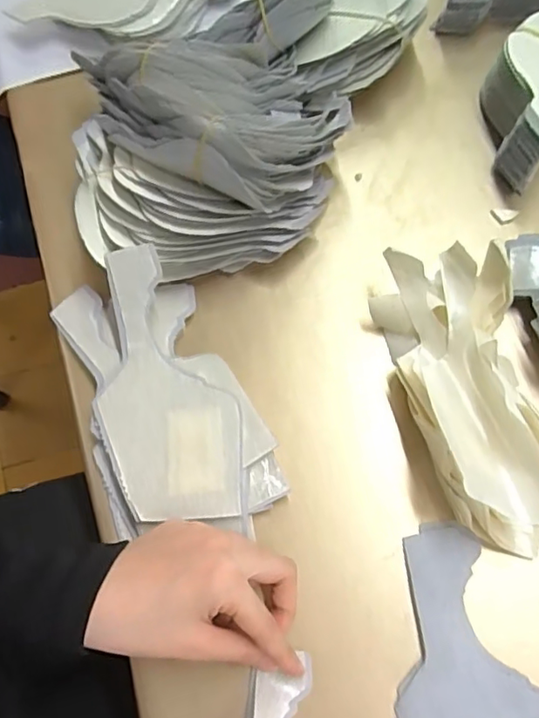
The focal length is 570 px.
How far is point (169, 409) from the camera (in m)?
0.349
